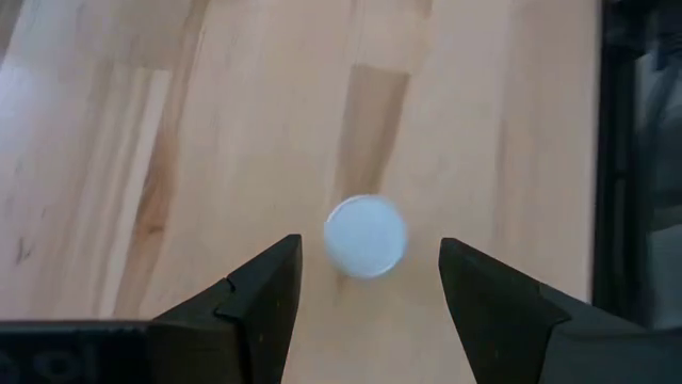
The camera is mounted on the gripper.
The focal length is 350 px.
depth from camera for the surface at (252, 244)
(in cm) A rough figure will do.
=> 18 centimeters or so.
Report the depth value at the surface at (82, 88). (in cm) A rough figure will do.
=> Roughly 19 centimeters from the viewpoint.
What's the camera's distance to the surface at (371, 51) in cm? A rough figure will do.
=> About 20 centimeters from the camera.
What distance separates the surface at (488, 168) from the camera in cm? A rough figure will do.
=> The camera is 19 centimeters from the surface at (488, 168).
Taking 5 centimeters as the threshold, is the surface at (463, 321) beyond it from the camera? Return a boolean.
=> true
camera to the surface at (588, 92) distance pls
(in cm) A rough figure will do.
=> Maybe 20 centimeters.
